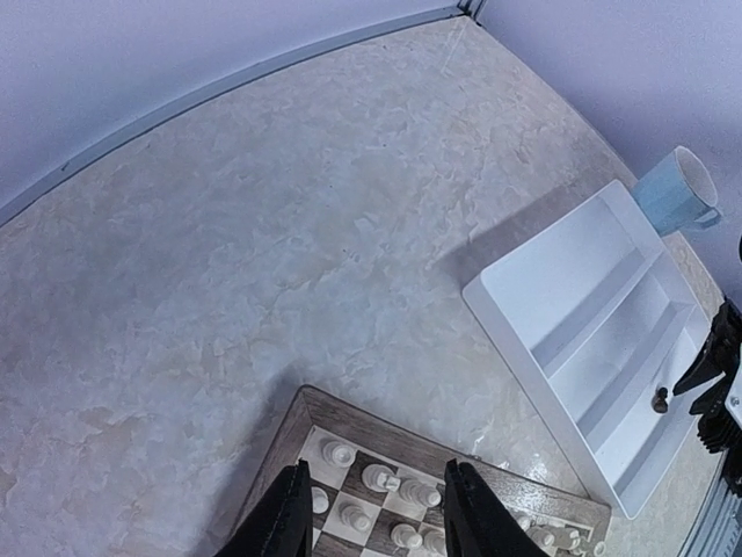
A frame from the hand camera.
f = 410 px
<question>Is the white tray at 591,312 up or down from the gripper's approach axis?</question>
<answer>down</answer>
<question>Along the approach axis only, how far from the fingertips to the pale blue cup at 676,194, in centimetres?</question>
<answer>29.8</answer>
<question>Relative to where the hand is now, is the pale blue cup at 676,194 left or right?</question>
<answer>right</answer>
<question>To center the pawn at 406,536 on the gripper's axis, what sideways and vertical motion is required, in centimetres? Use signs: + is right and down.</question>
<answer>+2.1, +16.4</answer>
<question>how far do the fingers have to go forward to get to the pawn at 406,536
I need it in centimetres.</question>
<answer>7.1</answer>
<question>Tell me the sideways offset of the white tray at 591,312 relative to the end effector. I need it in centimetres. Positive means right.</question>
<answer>+22.1</answer>
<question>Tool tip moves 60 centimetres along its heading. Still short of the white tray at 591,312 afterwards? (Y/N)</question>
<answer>N.</answer>
